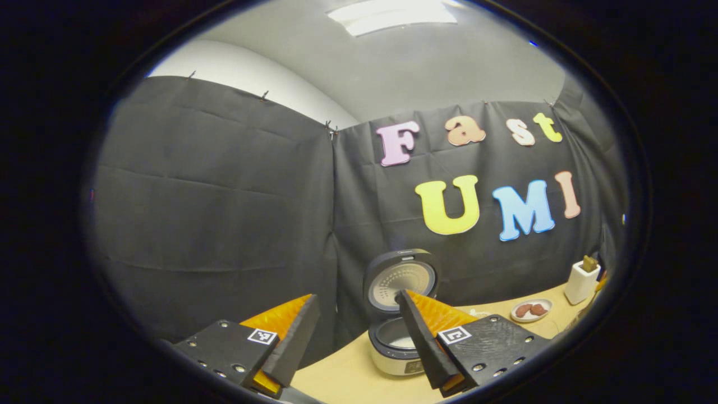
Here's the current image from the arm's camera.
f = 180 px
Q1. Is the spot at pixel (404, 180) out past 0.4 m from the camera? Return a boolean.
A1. True

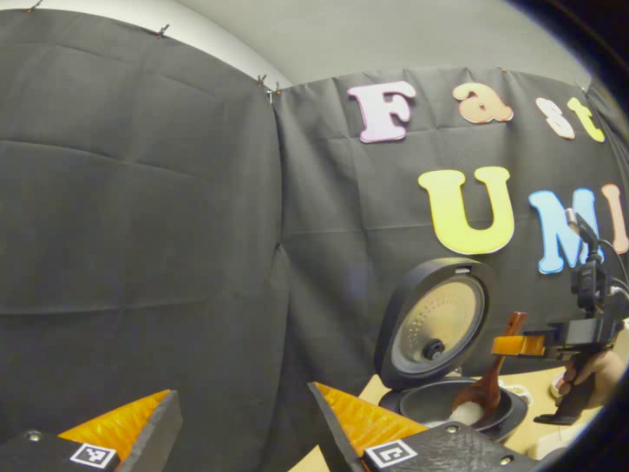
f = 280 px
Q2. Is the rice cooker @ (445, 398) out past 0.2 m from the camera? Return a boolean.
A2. True

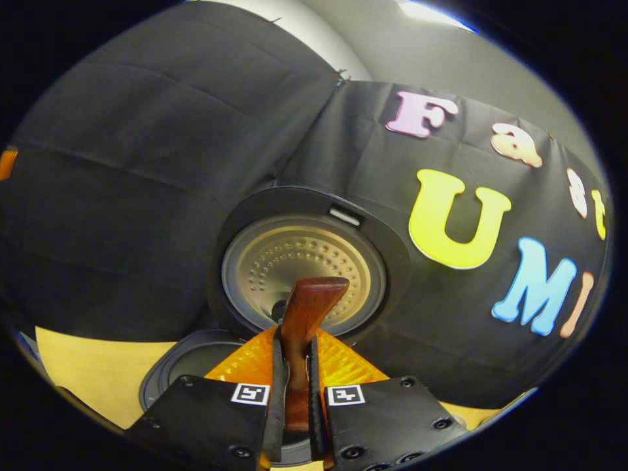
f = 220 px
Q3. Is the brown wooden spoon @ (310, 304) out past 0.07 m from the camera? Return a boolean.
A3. True

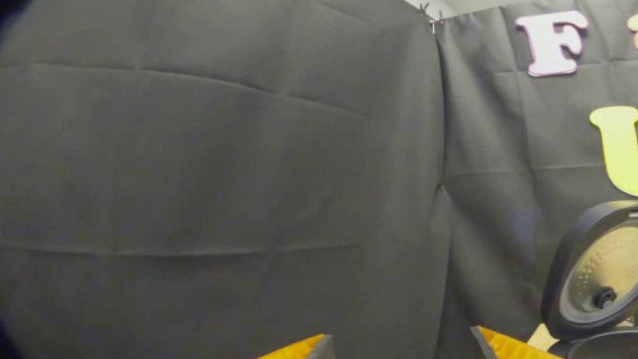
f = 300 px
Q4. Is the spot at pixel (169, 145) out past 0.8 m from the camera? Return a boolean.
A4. False

